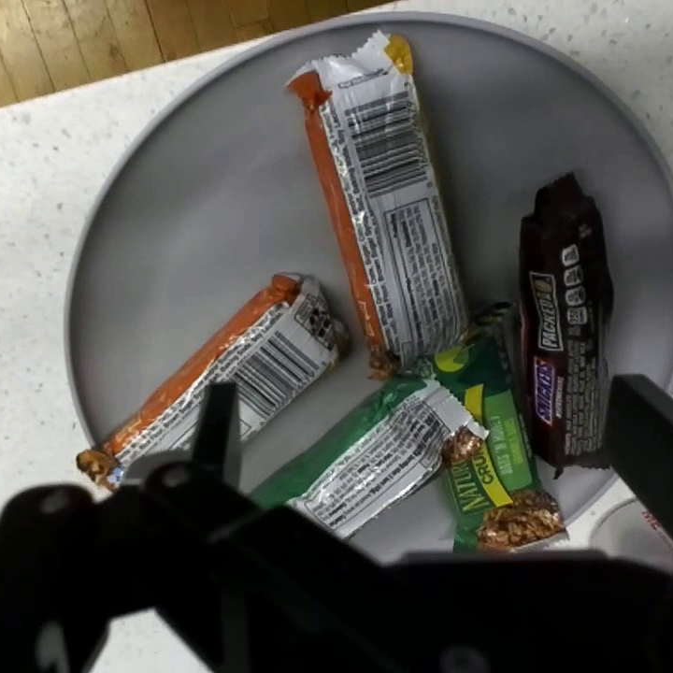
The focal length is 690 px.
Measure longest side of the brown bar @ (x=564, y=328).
12.4 centimeters
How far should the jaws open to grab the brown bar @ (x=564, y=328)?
3.2 centimeters
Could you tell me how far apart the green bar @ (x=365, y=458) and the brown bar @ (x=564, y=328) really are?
9.5 centimeters
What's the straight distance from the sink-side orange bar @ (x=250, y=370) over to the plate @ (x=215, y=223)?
6.1 centimeters
